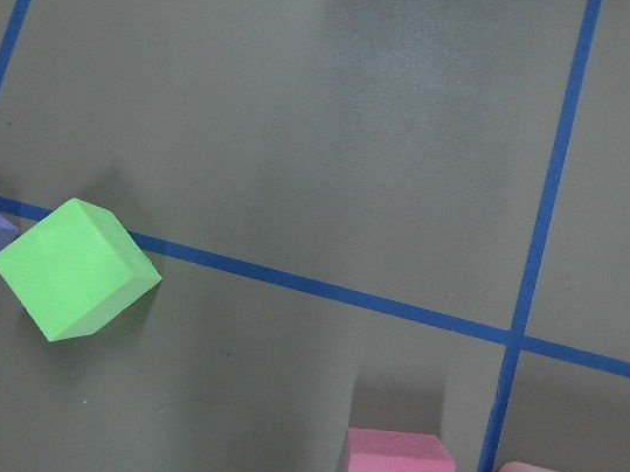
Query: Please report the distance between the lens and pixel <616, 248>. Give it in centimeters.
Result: 36.7
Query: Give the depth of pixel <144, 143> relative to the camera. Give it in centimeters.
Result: 38.6
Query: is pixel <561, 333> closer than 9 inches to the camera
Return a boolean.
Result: False
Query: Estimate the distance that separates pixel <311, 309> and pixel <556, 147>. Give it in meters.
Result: 0.206
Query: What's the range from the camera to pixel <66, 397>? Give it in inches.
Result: 14.5
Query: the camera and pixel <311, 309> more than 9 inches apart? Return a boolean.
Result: True
